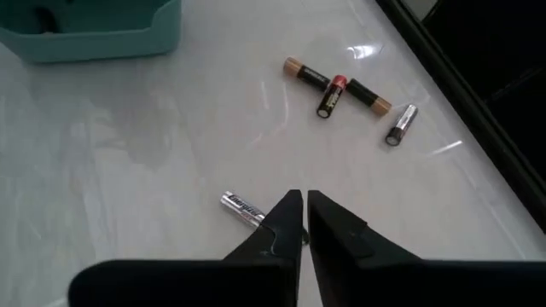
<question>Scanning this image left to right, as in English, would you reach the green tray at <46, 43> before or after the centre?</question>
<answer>before</answer>
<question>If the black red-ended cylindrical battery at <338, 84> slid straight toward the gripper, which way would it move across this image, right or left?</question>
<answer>left</answer>
